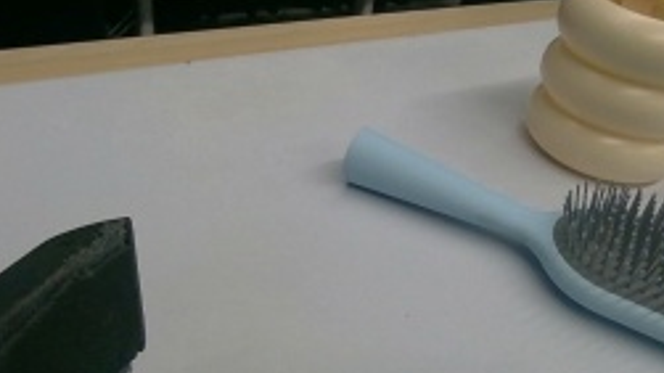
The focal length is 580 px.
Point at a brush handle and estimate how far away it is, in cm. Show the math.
Location: (387, 167)
Endpoints: (348, 150), (533, 235)
Apparent span = √((533 - 348)² + (235 - 150)²) = 204 px
Actual span ≈ 10.3 cm
Distance from the camera = focal length × actual span / apparent span = 580 × 10.3 / 204 = 29.3 cm
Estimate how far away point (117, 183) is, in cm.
28.5
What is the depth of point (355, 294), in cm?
25.2
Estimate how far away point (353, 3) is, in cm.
208.2
